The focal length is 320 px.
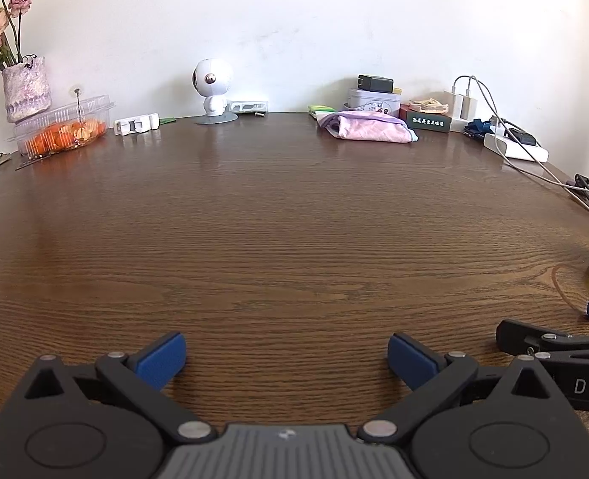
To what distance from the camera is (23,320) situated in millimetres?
154

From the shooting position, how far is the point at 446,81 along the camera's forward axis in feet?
2.013

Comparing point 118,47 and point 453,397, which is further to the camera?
point 118,47

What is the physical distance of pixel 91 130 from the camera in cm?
53.2

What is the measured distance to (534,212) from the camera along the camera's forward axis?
0.982 feet

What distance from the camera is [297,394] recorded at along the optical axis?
13.2 cm

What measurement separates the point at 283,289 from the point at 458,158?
1.291 ft

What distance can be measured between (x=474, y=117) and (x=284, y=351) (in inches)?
27.51

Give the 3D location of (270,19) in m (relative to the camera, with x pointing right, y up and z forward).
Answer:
(-0.048, 0.462, 0.549)

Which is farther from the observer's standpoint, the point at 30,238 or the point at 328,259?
the point at 30,238

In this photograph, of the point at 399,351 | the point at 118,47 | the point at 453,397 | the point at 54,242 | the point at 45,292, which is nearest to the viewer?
the point at 453,397

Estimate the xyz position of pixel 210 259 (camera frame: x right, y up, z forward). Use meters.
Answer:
(-0.058, -0.013, 0.214)

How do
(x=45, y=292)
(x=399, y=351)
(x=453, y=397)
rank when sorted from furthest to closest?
(x=45, y=292) → (x=399, y=351) → (x=453, y=397)

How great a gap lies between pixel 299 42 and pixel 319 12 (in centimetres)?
8.1

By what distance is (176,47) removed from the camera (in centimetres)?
56.6

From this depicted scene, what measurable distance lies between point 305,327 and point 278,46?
619mm

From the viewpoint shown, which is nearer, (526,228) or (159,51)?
(526,228)

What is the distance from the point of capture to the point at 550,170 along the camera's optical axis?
46.9 centimetres

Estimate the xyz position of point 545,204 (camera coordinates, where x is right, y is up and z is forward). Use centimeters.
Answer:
(33.1, 5.2, 32.3)

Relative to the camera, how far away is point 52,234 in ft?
0.797

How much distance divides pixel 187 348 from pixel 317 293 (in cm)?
8.2

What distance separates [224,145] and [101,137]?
0.337 meters

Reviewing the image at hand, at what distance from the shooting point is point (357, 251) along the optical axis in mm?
224
